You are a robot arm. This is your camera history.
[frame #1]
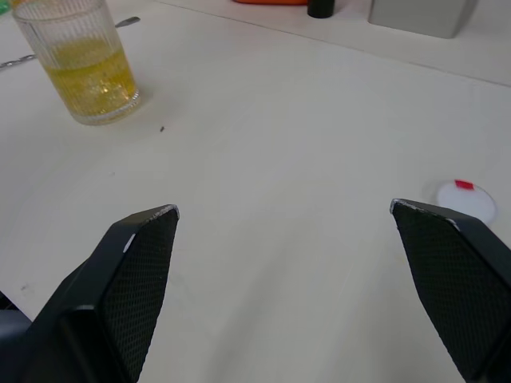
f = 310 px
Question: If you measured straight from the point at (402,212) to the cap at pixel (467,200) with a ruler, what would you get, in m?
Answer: They're about 0.147 m apart.

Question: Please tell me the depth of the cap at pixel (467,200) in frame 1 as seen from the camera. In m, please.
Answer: 0.208 m from the camera.

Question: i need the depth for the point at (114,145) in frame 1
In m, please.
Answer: 0.280 m.

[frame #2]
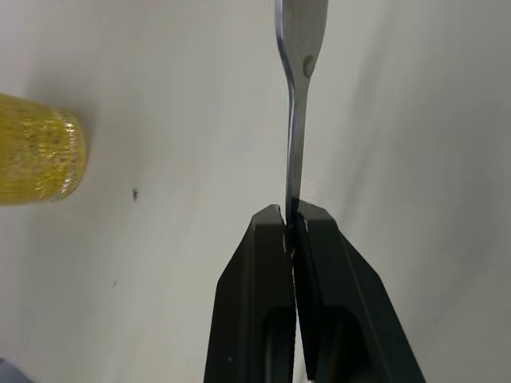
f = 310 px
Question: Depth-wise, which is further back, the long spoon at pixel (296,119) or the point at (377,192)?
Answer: The point at (377,192), it's more distant.

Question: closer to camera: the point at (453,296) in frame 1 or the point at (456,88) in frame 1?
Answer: The point at (453,296) in frame 1 is closer to the camera.

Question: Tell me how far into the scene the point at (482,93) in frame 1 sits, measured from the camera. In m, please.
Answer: About 0.305 m.

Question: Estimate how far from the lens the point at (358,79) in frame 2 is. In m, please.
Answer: Estimated at 0.150 m.

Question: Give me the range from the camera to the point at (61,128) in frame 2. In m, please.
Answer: It's 0.197 m away.

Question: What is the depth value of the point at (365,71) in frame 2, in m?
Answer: 0.149 m.

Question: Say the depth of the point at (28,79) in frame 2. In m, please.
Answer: 0.216 m.

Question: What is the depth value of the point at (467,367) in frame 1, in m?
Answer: The camera is 0.068 m from the point at (467,367) in frame 1.

